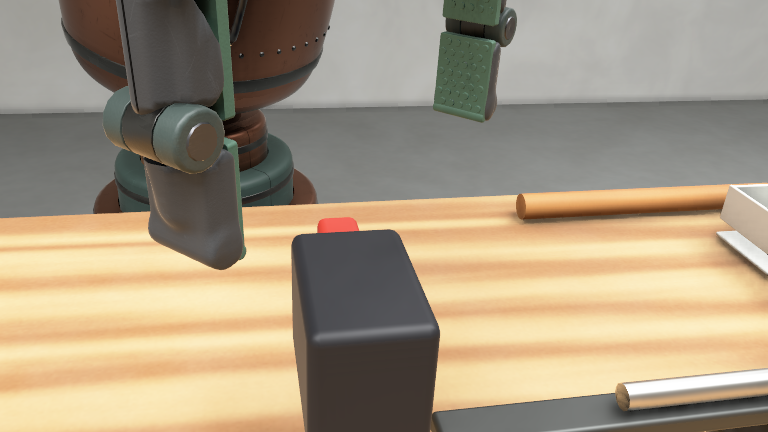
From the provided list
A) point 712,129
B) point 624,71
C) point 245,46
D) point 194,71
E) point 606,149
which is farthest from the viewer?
point 624,71

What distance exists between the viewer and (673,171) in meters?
2.614

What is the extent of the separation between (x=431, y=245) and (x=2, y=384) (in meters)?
0.300

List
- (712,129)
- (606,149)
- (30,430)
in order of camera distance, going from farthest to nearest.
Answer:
(712,129) > (606,149) > (30,430)

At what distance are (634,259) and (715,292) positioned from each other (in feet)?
0.202

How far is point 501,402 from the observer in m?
0.388

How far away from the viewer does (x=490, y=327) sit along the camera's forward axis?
1.475 feet

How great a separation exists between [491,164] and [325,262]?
2351mm

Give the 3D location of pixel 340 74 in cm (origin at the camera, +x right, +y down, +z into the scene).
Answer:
(-18.8, -61.1, 302.2)

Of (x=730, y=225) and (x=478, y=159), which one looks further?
(x=478, y=159)

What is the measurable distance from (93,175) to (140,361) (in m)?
2.133

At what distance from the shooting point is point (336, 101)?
307.5 centimetres

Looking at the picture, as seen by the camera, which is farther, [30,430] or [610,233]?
[610,233]

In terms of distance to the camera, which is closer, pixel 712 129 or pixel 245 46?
pixel 245 46

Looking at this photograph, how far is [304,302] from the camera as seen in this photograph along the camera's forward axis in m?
0.268

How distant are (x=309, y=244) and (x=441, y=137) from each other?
8.369 feet

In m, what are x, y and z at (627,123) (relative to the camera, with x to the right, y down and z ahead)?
(1.071, -0.407, 3.076)

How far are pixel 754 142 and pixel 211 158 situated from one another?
3209mm

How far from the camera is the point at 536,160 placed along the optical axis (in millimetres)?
2649

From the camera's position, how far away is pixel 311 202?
1209 mm

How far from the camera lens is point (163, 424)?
1.187ft

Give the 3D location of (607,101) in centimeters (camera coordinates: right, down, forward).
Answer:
(106.4, -54.5, 333.1)

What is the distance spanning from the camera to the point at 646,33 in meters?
3.207
